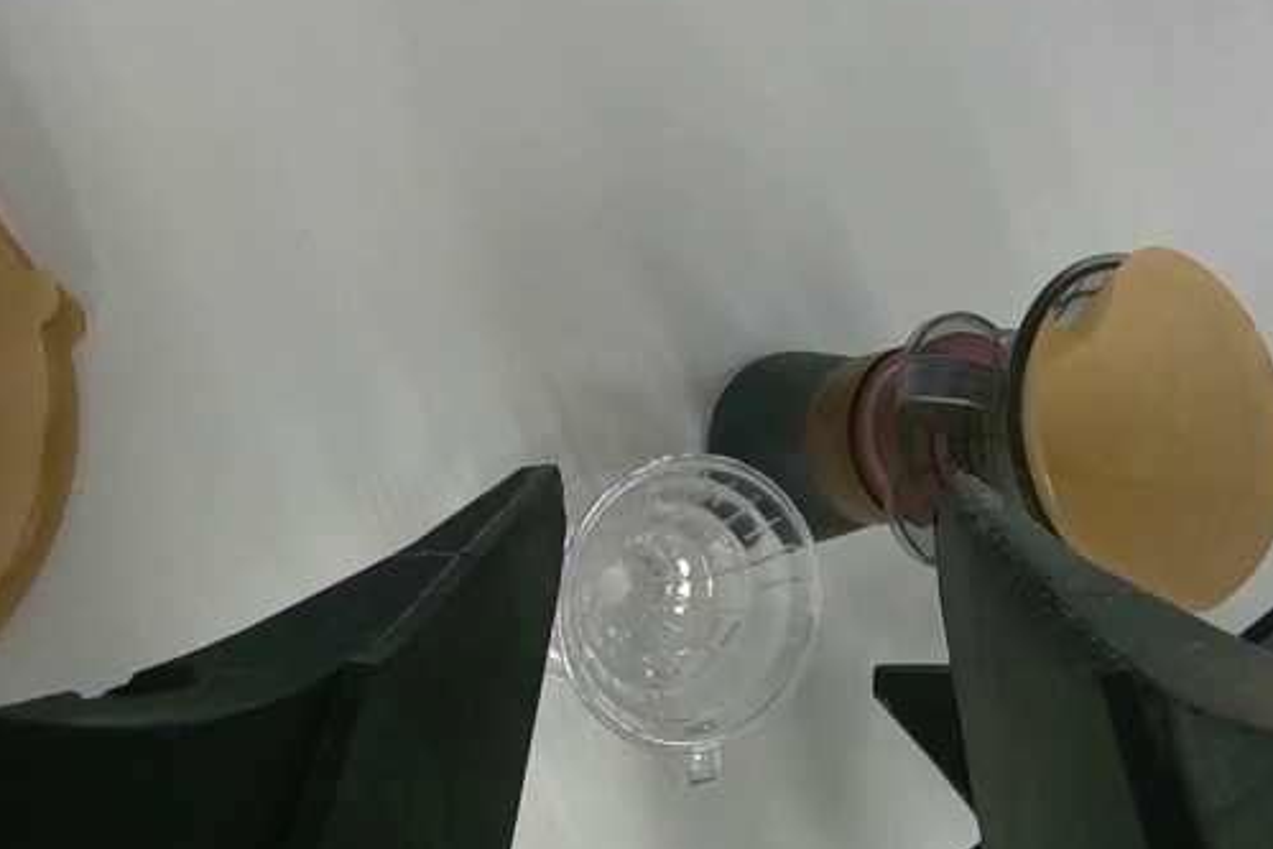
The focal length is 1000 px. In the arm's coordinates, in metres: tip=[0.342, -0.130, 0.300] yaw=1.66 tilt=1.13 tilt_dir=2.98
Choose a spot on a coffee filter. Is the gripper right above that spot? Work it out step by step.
Coffee filter: pixel (1159, 424)
Where the gripper would land: (430, 544)
Error right in the image ≈ 0.171 m
Error up in the image ≈ 0.031 m
Image right, in the arm's axes = (cos(yaw), sin(yaw)) = (cos(1.66), sin(1.66)) = (-0.089, 0.996)
Image up, in the arm's axes = (-sin(yaw), cos(yaw)) = (-0.996, -0.089)
Move = error right × image right + error up × image up = 0.171 × (-0.089, 0.996) + 0.031 × (-0.996, -0.089) = (-0.046, 0.168) m
New position = tip + move = (0.342, -0.130) + (-0.046, 0.168) = (0.296, 0.038) m
Distance to move = √((-0.046)² + 0.168²) = 0.174 m
Lined up (within 0.02 m)? 0.174 ≥ 0.02, so no
